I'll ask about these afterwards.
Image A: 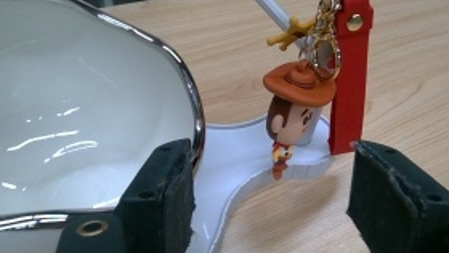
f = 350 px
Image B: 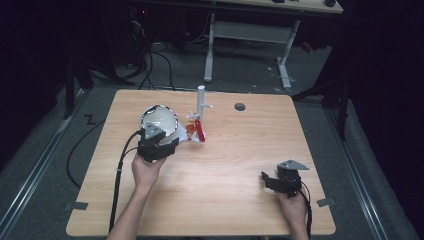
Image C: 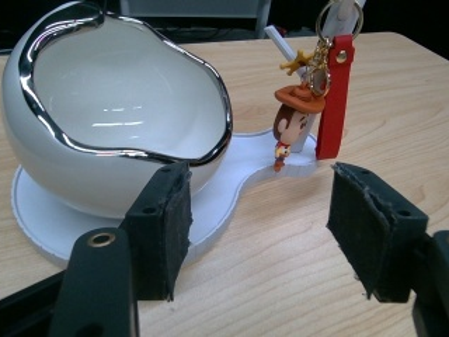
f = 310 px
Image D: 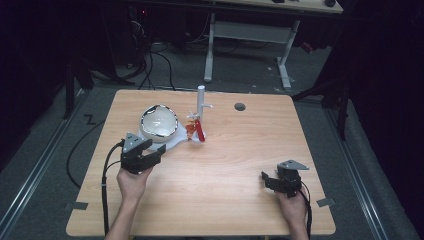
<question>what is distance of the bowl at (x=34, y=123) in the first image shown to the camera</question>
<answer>~7.7in</answer>
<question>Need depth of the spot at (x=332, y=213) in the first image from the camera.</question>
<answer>~8.6in</answer>
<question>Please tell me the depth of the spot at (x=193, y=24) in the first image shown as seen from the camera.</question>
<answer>~14.6in</answer>
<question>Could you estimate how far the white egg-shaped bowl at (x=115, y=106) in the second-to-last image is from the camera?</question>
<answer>~9.2in</answer>
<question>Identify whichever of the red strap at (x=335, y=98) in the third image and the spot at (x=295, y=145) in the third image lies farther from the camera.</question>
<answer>the spot at (x=295, y=145) in the third image</answer>
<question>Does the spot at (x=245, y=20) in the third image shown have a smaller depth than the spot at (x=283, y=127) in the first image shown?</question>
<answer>nope</answer>
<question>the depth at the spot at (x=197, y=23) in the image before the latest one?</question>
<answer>~82.1in</answer>
